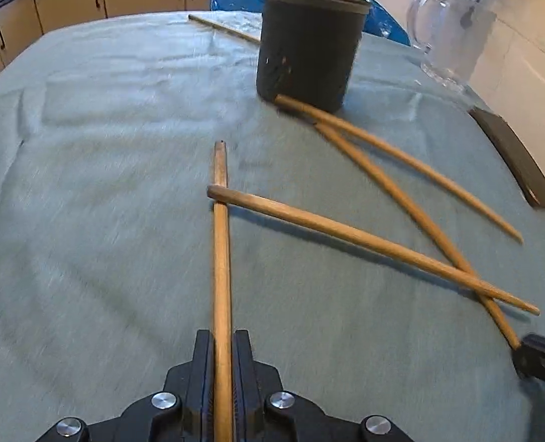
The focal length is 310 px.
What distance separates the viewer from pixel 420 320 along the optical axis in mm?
147

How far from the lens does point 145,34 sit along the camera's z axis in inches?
12.58

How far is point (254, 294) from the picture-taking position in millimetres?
140

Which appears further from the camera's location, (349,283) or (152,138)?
(152,138)

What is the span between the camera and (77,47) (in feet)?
0.96

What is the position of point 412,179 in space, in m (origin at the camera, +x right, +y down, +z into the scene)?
(0.105, -0.033, 0.215)

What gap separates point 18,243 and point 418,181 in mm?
268

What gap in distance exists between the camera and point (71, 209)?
14.9 cm

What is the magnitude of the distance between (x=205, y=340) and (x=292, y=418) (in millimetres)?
49

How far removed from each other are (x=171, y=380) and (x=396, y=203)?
0.560ft

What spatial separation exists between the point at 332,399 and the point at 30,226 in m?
0.18

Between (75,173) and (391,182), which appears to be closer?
(75,173)

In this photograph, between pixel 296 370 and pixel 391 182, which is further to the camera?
pixel 391 182

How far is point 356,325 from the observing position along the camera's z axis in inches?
5.47

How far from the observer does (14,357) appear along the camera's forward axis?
0.10m

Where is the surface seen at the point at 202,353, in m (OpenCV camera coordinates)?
(-0.023, 0.045, 0.097)

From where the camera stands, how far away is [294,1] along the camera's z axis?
0.17 meters
